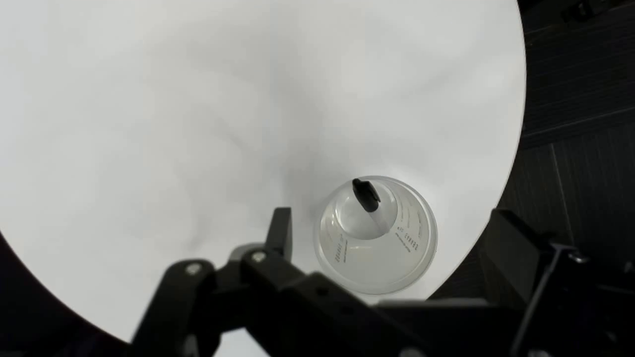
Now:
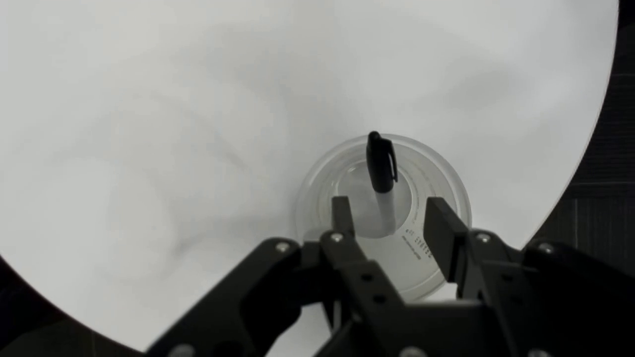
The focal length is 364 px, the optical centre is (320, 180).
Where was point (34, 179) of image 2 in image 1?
[98, 253]
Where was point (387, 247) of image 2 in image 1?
[383, 244]
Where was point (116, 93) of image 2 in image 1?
[146, 172]
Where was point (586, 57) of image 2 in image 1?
[504, 63]
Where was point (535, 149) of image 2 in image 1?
[482, 142]
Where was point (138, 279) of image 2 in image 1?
hidden
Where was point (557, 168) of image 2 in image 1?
[501, 152]
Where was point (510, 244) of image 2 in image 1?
[479, 217]
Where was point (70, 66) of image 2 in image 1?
[104, 159]
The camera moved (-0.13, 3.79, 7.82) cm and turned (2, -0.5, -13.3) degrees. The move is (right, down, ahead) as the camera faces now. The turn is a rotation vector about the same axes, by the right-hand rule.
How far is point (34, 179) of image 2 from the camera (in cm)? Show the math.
Match in image 1: (98, 253)
Lens distortion: small
With the camera's turn undone = (98, 253) rotated by (-2, 0.5, 13.3) degrees = (89, 213)
Parallax in x = 89 - 34 = 55 px
Pixels from centre = 89 - 320 = -231 px
Depth = (focal length * move right - pixels from centre * move ahead) / parallax = (364 * (-0.13) - (-231) * 7.82) / 55 = (-47.32 - (-1806.42)) / 55 = 1759.1 / 55 = 32.0 cm
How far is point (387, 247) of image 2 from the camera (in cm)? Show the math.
Match in image 1: (383, 244)
Lens distortion: small
With the camera's turn undone = (383, 244) rotated by (-2, 0.5, 13.3) degrees = (369, 270)
Parallax in y = 270 - 247 = 23 px
Pixels from centre = 270 - 180 = 90 px
Depth = (focal length * move down - pixels from centre * move ahead) / parallax = (364 * 3.79 - 90 * 7.82) / 23 = (1379.56 - 703.8) / 23 = 675.76 / 23 = 29.4 cm
